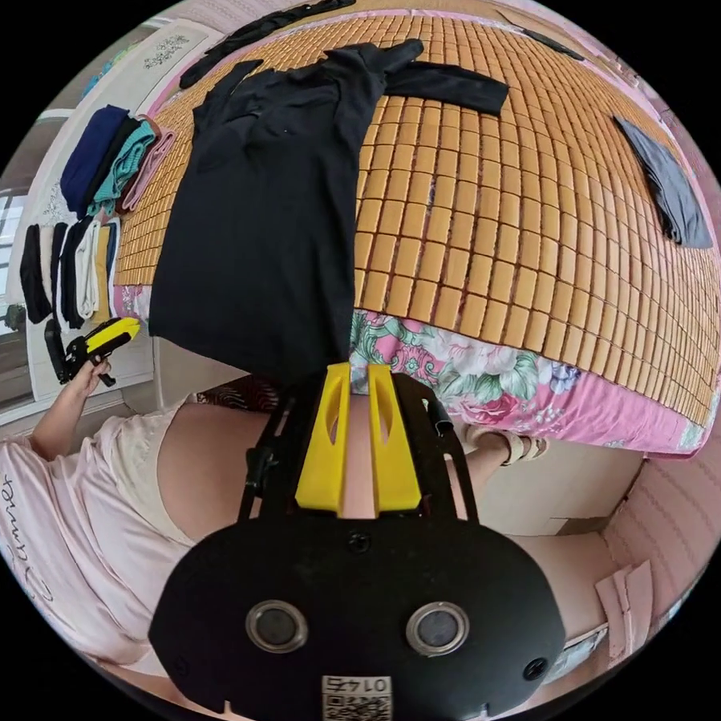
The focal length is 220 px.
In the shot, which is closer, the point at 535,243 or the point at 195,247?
the point at 535,243

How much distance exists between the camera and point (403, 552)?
0.132 ft

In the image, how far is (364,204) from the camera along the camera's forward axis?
199mm

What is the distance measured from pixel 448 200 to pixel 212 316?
0.326 metres

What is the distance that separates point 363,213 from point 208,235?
0.234 metres

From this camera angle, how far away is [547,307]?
17.0 cm

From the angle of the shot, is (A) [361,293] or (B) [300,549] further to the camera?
(A) [361,293]

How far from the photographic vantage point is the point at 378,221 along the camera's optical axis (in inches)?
7.87

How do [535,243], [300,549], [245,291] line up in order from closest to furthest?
[300,549], [535,243], [245,291]

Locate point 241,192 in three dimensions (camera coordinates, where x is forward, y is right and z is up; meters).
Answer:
(0.230, -0.162, 0.231)

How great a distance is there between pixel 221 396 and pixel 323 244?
1.109ft

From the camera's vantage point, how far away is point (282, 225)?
0.222m

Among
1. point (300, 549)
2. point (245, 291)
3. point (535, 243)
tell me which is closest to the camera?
point (300, 549)

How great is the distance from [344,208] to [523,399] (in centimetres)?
26.6

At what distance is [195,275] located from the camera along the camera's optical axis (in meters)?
0.271

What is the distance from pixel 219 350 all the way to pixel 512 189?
0.425m

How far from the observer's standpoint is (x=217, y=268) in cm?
25.7

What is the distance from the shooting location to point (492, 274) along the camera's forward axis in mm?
181

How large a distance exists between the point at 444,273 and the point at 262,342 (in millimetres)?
219

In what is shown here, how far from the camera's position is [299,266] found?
22.5cm

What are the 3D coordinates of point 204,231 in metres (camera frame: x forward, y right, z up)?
(0.256, -0.233, 0.195)

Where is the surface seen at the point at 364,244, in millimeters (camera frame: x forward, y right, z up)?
(206, 4, 115)

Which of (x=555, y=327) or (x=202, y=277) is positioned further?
(x=202, y=277)
